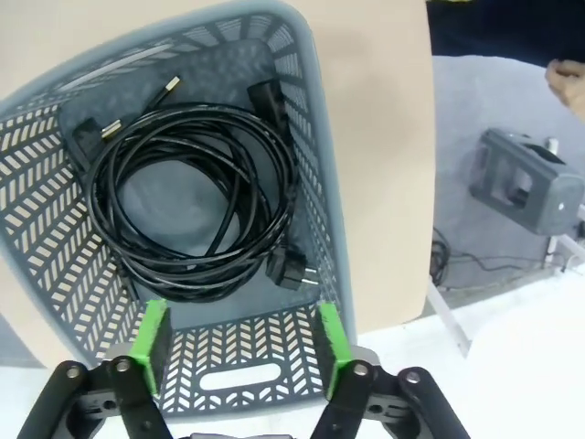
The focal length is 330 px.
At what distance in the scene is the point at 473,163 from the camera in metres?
1.260

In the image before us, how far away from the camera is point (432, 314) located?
1601 mm

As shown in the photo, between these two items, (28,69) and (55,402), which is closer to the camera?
(55,402)

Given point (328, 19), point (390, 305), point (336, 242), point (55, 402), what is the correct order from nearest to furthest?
point (55, 402)
point (336, 242)
point (328, 19)
point (390, 305)

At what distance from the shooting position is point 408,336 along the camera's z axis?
5.018ft

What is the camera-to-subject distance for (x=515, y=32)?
1.353 feet

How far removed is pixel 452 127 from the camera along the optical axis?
3.851 ft

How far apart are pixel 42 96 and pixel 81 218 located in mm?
145

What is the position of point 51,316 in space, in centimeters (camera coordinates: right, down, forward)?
(-18.0, 6.6, 19.7)

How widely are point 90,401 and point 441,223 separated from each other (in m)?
1.496

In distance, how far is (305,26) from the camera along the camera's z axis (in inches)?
5.08

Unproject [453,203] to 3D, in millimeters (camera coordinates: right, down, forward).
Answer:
(708, -108, 1348)

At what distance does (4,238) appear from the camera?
0.163 m

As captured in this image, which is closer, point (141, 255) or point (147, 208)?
point (141, 255)

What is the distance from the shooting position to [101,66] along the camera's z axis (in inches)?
5.73

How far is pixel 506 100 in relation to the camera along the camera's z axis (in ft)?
3.686

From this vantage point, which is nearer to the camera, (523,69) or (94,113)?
(94,113)

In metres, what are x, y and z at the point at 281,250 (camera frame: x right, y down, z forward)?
(-0.011, 0.020, 0.306)

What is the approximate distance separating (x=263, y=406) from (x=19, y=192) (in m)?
0.273

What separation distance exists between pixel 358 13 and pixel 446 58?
1057 millimetres

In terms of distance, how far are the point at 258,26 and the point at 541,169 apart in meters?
1.199

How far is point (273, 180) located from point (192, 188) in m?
0.074

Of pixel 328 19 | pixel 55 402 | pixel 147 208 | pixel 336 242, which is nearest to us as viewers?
pixel 55 402
